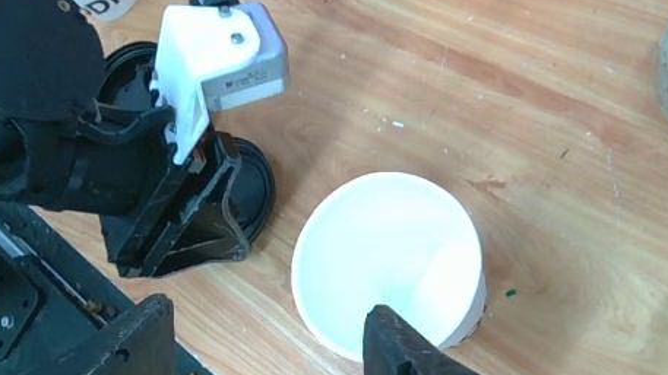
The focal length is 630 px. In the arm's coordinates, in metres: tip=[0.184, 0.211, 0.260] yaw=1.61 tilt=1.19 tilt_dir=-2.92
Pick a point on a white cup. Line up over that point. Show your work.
White cup: at (386, 248)
Spot straight below the gripper: (460, 368)
Gap right in the picture ≈ -0.014 m
Gap up in the picture ≈ 0.052 m
Picture right, in the arm's axes = (cos(yaw), sin(yaw)) = (cos(1.61), sin(1.61)) = (-0.039, 0.999)
Picture up, in the arm's axes = (-sin(yaw), cos(yaw)) = (-0.999, -0.039)
Move = gap right × picture right + gap up × picture up = -0.014 × (-0.039, 0.999) + 0.052 × (-0.999, -0.039) = (-0.051, -0.016) m
Goal = tip + move = (0.184, 0.211) + (-0.051, -0.016) = (0.133, 0.195) m
Length of the move = √((-0.051)² + (-0.016)²) = 0.053 m
Lined up to begin with (within 0.02 m)? 0.053 ≥ 0.02, so no
